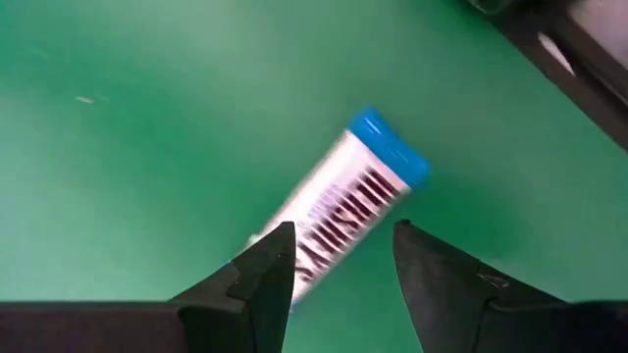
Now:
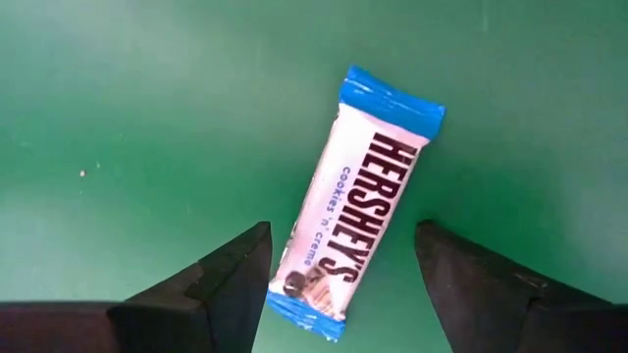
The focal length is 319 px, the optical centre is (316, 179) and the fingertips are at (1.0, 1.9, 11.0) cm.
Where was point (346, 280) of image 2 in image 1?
[304, 280]
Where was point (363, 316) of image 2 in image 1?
[311, 313]
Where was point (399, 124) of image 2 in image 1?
[391, 166]
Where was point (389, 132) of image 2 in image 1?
[381, 171]
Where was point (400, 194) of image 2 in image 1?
[374, 224]
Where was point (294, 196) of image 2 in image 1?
[273, 196]
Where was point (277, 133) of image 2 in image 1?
[276, 138]
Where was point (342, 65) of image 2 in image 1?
[352, 103]
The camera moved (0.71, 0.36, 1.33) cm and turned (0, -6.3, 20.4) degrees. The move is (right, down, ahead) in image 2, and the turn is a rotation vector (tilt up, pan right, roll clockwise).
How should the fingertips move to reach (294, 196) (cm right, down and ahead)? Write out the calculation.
Same point in image 1: (273, 196)
Lens distortion: small
With the camera's turn undone = (273, 196) rotated by (0, 6.3, -20.4) degrees = (316, 204)
Parallax in x = 316 − 294 = 22 px
Pixels from centre = 316 − 316 = 0 px
Depth = (focal length × move right − pixels from centre × move ahead) / parallax = (319 × 0.71 − 0 × 1.33) / 22 = (226.49 − 0) / 22 = 226.49 / 22 = 10.3 cm
Right of the camera = (x − centre x) × depth / focal length = (294 − 316) × 10.3 / 319 = -0.7 cm
Down from the camera = (y − centre y) × depth / focal length = (196 − 179) × 10.3 / 319 = 0.5 cm
From the fingertips = (right, down, depth) − fingertips = (-0.7, 0.5, 10.3) − (1.0, 1.9, 11.0) = (-1.7, -1.4, -0.7) cm
Is that point where the fingertips would close? maybe
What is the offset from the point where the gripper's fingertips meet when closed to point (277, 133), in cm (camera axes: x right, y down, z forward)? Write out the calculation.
Same point in image 1: (276, 138)
Lens distortion: small
With the camera's turn undone = (276, 138) rotated by (0, 6.3, -20.4) degrees = (299, 149)
Parallax in x = 299 − 277 = 22 px
Pixels from centre = 299 − 316 = -17 px
Depth = (focal length × move right − pixels from centre × move ahead) / parallax = (319 × 0.71 − (-17) × 1.33) / 22 = (226.49 − (-22.61)) / 22 = 249.1 / 22 = 11.3 cm
Right of the camera = (x − centre x) × depth / focal length = (277 − 316) × 11.3 / 319 = -1.4 cm
Down from the camera = (y − centre y) × depth / focal length = (133 − 179) × 11.3 / 319 = -1.6 cm
From the fingertips = (right, down, depth) − fingertips = (-1.4, -1.6, 11.3) − (1.0, 1.9, 11.0) = (-2.4, -3.5, 0.3) cm
Is that point where the fingertips would close? no
